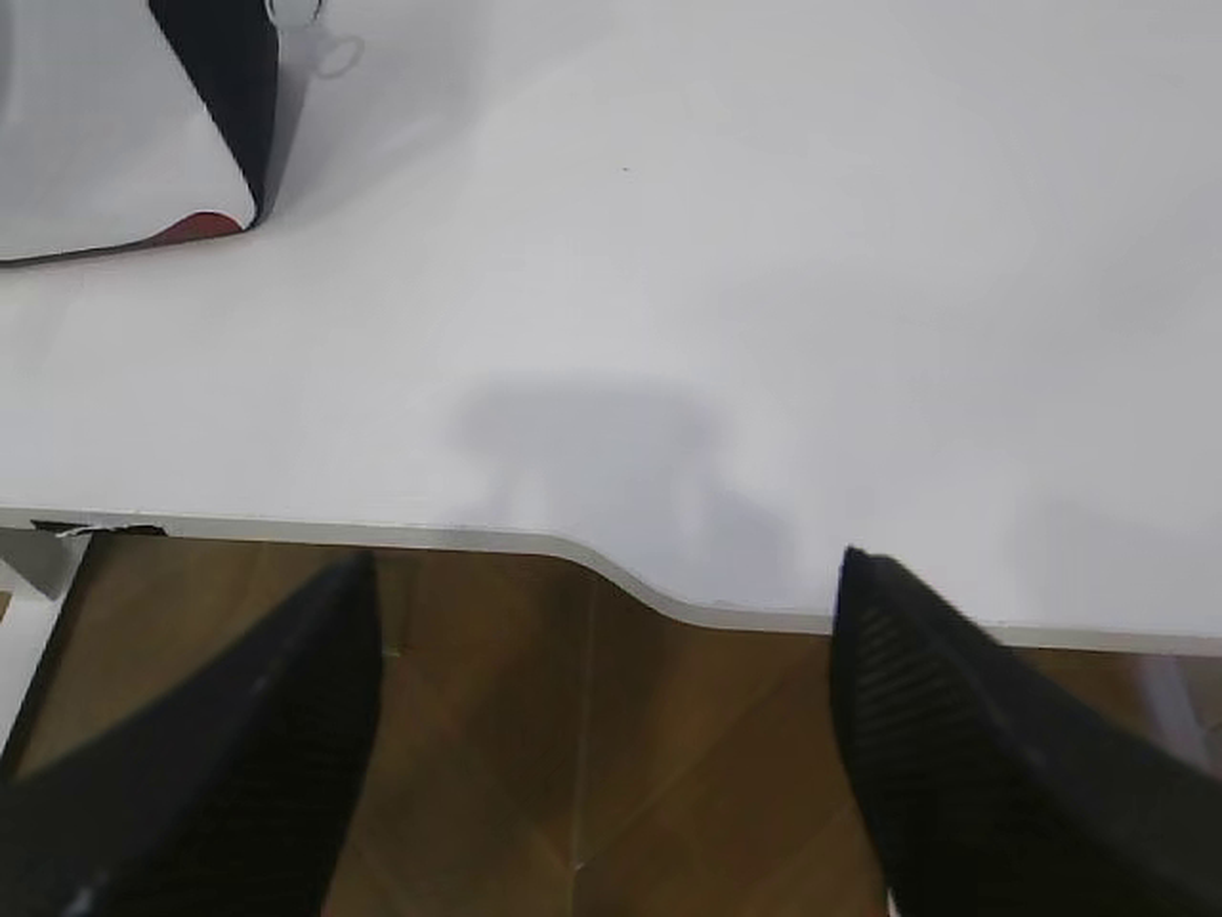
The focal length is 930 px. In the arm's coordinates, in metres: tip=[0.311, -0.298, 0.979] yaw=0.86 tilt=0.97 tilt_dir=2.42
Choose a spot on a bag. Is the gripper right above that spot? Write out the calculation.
Bag: pixel (138, 104)
Going straight down, the gripper lands at: (588, 835)
Error right in the image ≈ -0.174 m
Error up in the image ≈ 0.258 m
Image right, in the arm's axes = (cos(yaw), sin(yaw)) = (cos(0.86), sin(0.86)) = (0.652, 0.758)
Image up, in the arm's axes = (-sin(yaw), cos(yaw)) = (-0.758, 0.652)
Move = error right * image right + error up * image up = -0.174 * (0.652, 0.758) + 0.258 * (-0.758, 0.652) = (-0.309, 0.036) m
Target = tip + move = (0.311, -0.298) + (-0.309, 0.036) = (0.002, -0.262) m
Length of the move = sqrt((-0.309)^2 + 0.036^2) = 0.311 m
Lined up (within 0.02 m)? 0.311 >= 0.02, so no
